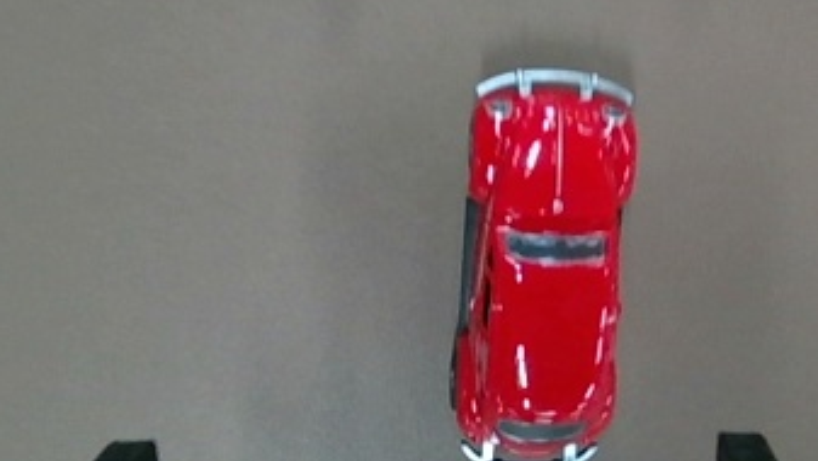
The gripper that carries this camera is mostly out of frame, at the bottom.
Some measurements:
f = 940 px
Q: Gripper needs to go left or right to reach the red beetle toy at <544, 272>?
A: Right
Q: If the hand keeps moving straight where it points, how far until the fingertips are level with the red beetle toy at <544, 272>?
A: 0.068 m
